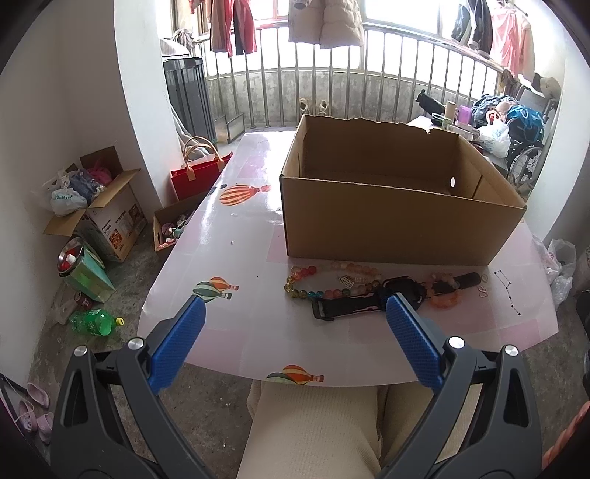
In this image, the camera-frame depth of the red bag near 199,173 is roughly 37.5 inches.
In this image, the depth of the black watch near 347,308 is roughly 8.8 inches.
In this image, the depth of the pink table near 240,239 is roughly 12.0 inches.
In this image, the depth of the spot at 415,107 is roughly 62.8 inches.
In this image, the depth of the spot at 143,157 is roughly 29.9 inches.
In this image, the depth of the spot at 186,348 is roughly 3.2 inches.
